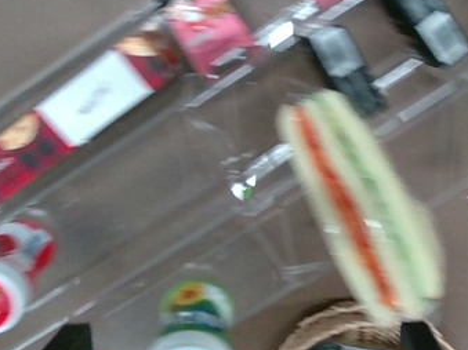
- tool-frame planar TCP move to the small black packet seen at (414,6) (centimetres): right by 9.6 / up by 12.0
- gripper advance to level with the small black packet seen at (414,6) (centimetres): 22.0
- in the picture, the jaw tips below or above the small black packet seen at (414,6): below
